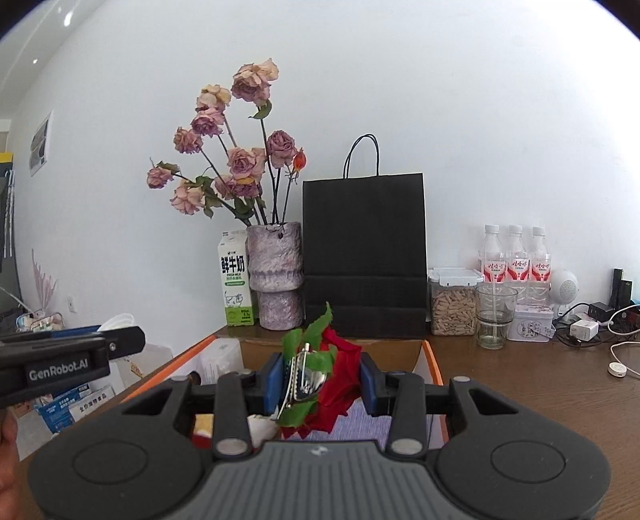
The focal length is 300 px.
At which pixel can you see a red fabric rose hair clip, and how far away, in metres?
(320, 369), 0.124 metres

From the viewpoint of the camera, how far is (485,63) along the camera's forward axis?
49.4 cm

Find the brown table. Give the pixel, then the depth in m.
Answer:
(540, 384), 0.347 m

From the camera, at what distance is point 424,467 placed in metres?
0.048

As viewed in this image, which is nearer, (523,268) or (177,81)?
(523,268)

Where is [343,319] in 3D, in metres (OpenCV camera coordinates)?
(0.048, 0.065, 0.627)

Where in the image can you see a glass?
(494, 316)

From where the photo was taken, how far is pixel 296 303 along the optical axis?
2.269ft

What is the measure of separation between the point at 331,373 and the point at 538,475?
95 millimetres

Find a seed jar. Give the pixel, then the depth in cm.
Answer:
(452, 302), 55.8 cm

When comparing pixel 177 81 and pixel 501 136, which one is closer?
pixel 501 136

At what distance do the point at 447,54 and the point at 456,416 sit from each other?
0.810 metres

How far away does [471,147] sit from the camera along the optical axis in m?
0.568

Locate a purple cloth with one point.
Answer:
(368, 428)

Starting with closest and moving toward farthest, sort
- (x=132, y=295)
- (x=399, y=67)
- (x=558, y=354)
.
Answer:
(x=558, y=354), (x=399, y=67), (x=132, y=295)

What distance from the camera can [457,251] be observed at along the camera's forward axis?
0.634 metres

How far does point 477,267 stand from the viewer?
624 mm

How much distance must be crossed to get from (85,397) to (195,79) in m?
1.457

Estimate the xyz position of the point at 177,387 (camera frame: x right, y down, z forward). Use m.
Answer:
(-0.044, 0.030, 0.080)

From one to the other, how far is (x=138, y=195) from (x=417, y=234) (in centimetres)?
91.5

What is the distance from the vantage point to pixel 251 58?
0.652 m

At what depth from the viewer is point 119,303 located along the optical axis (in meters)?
1.016
